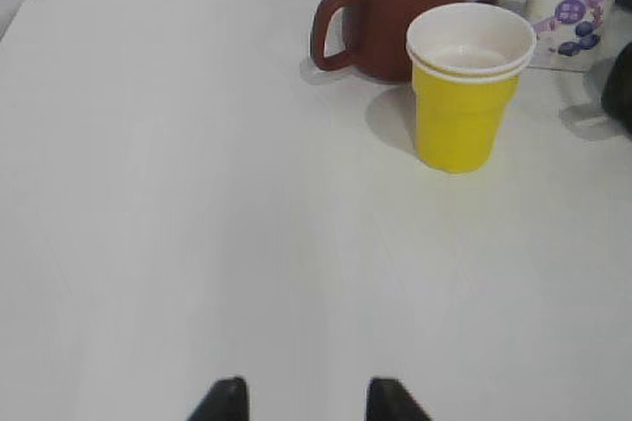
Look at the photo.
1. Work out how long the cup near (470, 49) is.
around 9.9 cm
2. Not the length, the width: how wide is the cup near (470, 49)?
around 5.9 cm
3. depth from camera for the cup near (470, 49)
around 40.4 cm
